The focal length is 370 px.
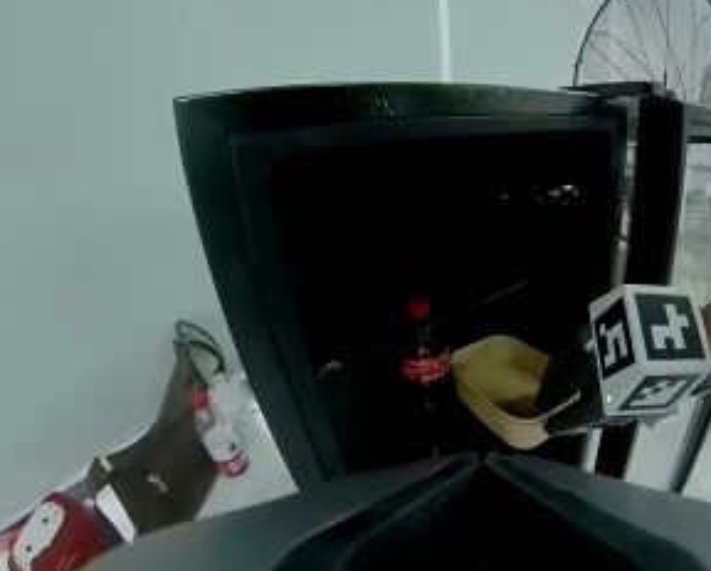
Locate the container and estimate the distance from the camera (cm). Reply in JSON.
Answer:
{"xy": [507, 381], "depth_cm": 47.5}

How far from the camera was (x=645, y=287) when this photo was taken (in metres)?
0.212

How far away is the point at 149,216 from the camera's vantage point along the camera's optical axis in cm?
80.8

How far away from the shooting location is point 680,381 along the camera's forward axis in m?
0.191

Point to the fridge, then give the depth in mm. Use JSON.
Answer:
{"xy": [398, 228], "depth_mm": 502}

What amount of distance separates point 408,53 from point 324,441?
4.141ft

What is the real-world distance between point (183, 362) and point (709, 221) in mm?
1017

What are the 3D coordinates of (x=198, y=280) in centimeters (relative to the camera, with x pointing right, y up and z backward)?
(-37.2, 1.0, -90.7)

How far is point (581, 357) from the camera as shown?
308mm

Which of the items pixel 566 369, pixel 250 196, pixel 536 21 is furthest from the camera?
pixel 536 21

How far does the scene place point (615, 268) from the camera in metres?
0.334

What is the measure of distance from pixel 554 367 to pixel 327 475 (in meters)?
0.246

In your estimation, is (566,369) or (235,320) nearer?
(235,320)

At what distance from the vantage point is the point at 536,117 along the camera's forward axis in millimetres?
239

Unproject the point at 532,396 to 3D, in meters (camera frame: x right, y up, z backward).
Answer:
(0.224, -0.151, -0.441)

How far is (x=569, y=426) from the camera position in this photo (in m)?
0.306

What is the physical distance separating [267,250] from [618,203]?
1.091 feet

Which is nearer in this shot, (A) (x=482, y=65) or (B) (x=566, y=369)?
(B) (x=566, y=369)

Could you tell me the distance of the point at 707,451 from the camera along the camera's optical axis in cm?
82.3
